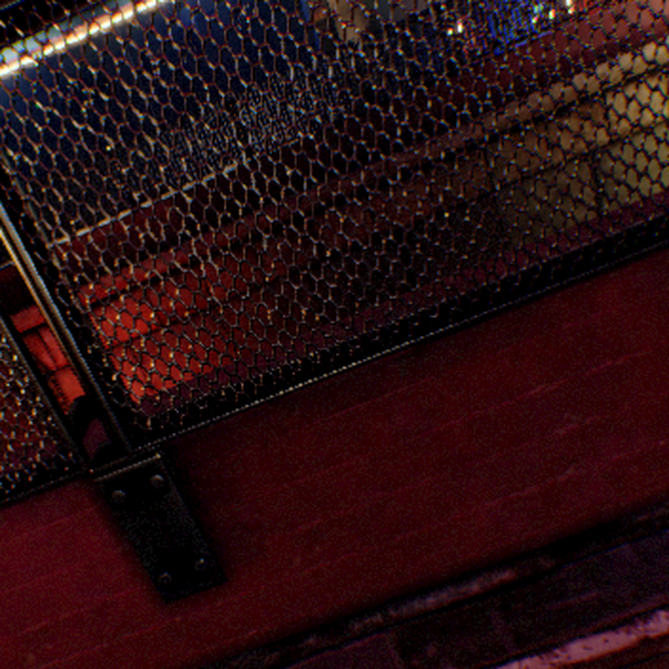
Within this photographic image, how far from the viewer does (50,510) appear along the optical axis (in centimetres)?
195

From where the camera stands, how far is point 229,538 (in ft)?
6.96

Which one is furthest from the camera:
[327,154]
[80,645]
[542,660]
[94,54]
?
[94,54]

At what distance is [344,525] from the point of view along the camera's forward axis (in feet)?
7.21

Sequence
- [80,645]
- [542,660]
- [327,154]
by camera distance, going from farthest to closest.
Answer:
[327,154]
[80,645]
[542,660]

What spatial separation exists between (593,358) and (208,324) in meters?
11.1

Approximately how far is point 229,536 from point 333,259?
10921 mm

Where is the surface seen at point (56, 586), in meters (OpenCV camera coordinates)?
(-1.02, 0.93, 2.04)

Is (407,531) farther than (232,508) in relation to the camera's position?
Yes

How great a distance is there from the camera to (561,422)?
2.24 metres

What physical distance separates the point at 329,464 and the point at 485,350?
0.64 meters

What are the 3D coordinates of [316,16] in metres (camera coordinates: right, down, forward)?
(-1.19, -15.65, 31.50)

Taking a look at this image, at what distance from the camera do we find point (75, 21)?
25085mm

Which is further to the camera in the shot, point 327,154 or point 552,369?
point 327,154

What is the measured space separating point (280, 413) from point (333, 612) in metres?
0.88

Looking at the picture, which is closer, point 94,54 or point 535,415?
point 535,415

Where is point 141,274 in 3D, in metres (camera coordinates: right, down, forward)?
(-3.92, -1.18, 11.86)

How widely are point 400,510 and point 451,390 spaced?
1.59 feet

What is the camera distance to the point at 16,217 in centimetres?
152

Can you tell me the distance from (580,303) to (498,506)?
30.4 inches

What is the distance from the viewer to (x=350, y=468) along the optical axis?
2131mm

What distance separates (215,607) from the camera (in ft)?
7.21

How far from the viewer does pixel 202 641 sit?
2.24m
